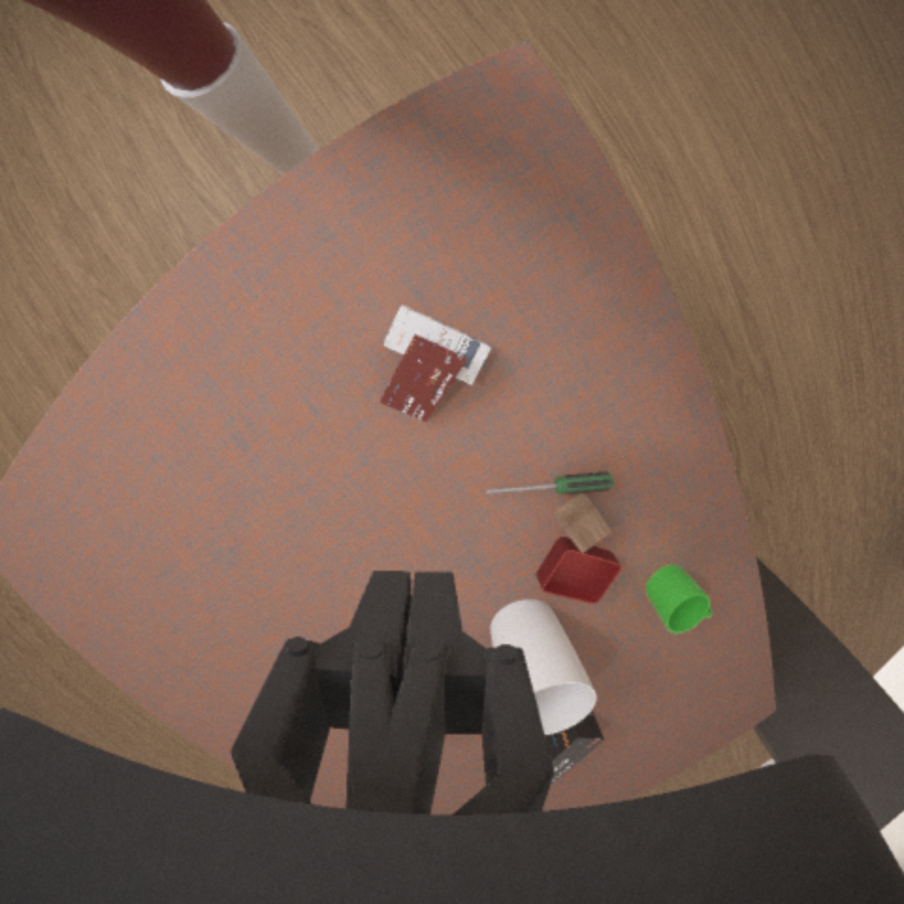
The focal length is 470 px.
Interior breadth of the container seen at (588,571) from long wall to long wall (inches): 2.5 inches
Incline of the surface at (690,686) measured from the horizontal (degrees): 0°
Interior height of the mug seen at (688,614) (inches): 2.8 inches
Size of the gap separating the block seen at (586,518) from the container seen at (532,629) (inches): 4.1 inches
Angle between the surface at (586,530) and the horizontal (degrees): 1°
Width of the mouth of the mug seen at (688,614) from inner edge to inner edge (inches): 2.5 inches
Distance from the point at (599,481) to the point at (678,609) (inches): 10.7 inches
